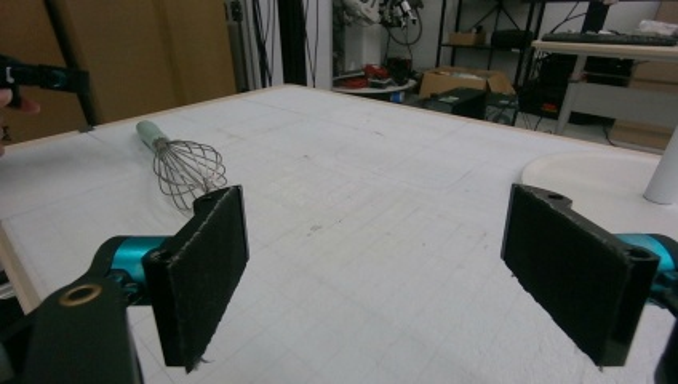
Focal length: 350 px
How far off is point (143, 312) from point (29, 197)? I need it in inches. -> The distance is about 8.8 in.
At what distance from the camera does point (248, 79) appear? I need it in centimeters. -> Approximately 218.0 cm.
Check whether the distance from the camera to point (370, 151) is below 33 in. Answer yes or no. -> yes
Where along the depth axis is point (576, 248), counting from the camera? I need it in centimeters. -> 7.5 cm from the camera.
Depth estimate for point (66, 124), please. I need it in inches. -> Looks like 64.7 in.
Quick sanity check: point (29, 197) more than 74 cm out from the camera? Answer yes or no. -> no
